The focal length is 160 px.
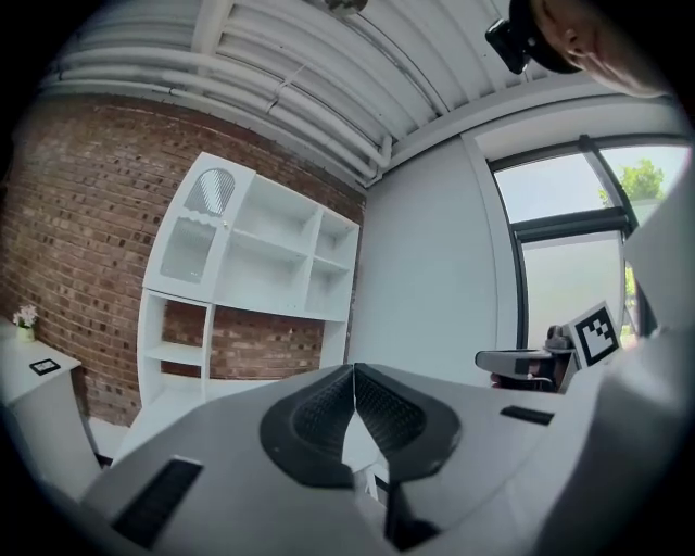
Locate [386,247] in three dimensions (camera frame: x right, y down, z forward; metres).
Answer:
(0.279, -0.265, 1.279)

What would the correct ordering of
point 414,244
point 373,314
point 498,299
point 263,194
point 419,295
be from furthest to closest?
point 373,314 → point 414,244 → point 419,295 → point 263,194 → point 498,299

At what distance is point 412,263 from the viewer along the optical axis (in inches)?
41.92

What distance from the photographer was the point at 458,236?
848 mm

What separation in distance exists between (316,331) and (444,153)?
1.704 m

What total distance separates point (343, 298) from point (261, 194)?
0.766 metres

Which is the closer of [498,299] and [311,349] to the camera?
[498,299]

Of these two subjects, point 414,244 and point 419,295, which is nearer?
point 419,295

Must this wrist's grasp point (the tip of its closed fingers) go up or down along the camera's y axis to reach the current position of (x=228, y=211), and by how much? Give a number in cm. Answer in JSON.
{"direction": "up", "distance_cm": 35.0}

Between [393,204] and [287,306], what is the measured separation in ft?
3.841

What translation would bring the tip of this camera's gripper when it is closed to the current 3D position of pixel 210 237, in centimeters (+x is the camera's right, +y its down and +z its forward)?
(-58.6, -23.0, 42.9)

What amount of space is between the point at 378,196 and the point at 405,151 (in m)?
0.485

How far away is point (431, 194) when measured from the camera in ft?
3.421

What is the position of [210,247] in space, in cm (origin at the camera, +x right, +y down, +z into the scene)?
(-56.9, -13.4, 53.6)

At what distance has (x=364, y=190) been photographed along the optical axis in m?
1.625

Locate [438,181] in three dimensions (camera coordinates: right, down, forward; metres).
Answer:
(0.638, -0.723, 1.015)

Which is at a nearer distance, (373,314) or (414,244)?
(414,244)

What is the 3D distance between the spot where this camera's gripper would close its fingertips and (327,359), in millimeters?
1024

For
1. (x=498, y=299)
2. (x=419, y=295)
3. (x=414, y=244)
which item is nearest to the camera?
(x=498, y=299)

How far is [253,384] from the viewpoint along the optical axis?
763 mm

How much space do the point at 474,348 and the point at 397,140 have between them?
5.772 feet

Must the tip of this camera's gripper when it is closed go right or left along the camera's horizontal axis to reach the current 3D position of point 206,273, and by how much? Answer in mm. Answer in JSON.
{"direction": "left", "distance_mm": 569}

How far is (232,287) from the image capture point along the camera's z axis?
2.486ft

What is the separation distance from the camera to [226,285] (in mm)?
735

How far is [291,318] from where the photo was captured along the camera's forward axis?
1047 millimetres

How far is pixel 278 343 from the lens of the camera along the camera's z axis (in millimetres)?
972

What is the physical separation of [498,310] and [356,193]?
153.0 cm
